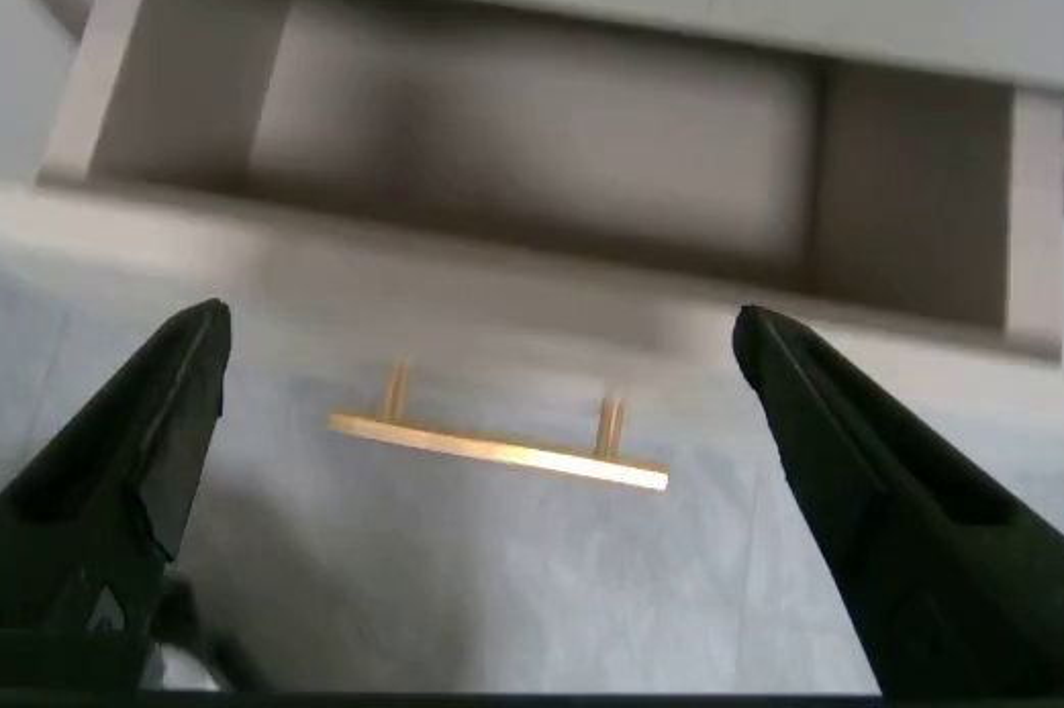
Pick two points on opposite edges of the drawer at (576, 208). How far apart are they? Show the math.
Physical size ≈ 35.1 cm
Endpoints: (53, 127), (1060, 283)
Apparent size = √((1060 - 53)² + (283 - 127)²) = 1019 px
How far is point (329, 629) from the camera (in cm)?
67.7
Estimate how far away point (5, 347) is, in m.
0.750
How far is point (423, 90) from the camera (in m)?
0.385
